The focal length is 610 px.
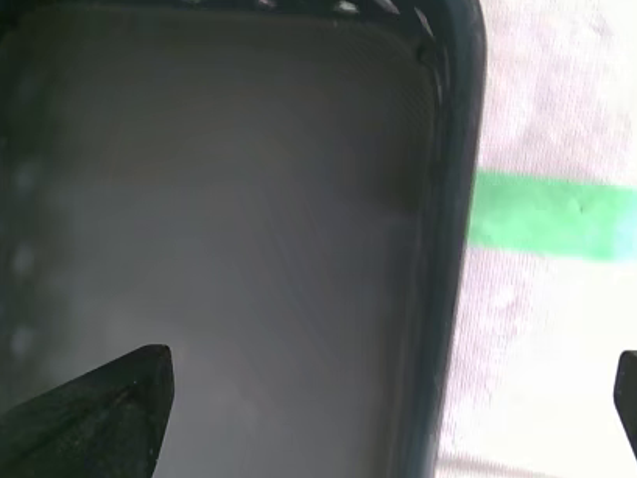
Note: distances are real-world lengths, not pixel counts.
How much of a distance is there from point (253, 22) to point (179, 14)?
0.061ft

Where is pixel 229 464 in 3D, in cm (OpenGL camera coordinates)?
(-2.4, -6.1, -16.3)

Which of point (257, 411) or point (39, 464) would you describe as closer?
point (39, 464)

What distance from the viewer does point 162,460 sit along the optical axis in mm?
166

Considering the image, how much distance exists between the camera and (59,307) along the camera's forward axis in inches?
6.57

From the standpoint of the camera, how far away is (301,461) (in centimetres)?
15.9

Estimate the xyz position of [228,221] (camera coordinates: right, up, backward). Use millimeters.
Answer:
(-23, 4, -156)

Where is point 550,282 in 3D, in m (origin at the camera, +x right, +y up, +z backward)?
(0.056, -0.011, -0.145)

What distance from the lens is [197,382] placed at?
162 mm

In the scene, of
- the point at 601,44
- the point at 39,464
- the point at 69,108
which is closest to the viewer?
the point at 39,464

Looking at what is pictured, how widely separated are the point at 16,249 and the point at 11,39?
0.055 m

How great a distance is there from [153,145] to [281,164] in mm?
34

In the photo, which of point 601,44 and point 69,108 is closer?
point 601,44

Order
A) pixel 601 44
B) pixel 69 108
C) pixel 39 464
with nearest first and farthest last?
pixel 39 464
pixel 601 44
pixel 69 108

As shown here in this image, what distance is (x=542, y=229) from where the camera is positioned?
0.471 feet

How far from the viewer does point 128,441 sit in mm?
89

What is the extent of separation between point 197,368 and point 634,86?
12.8cm

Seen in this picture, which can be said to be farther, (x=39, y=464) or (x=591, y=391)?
(x=591, y=391)

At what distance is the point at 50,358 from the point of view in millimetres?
169

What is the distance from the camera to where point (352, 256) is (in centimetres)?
15.1

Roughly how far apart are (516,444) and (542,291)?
0.040 meters

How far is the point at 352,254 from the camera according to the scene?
0.494 feet

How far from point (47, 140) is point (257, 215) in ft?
0.195
